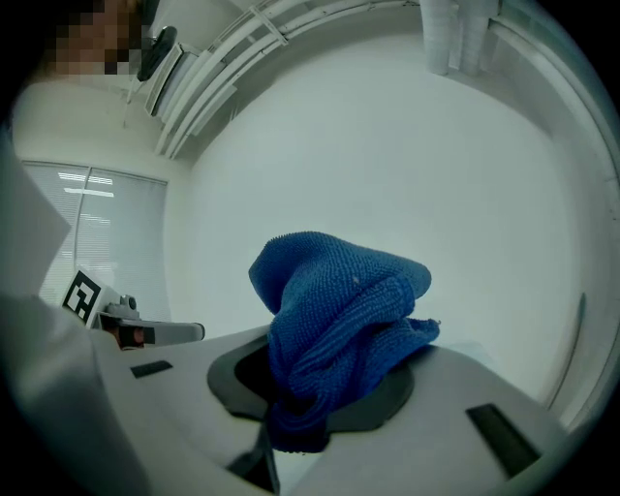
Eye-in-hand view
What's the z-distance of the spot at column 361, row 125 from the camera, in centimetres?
around 51.8 centimetres

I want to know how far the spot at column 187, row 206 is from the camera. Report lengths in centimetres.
around 143.6 centimetres

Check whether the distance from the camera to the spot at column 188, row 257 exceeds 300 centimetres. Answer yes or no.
no

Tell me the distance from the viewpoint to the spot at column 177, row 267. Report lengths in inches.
around 53.6 inches

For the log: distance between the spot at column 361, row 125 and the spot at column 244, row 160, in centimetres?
around 78.9 centimetres

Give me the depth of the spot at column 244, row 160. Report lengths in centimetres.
around 89.1 centimetres

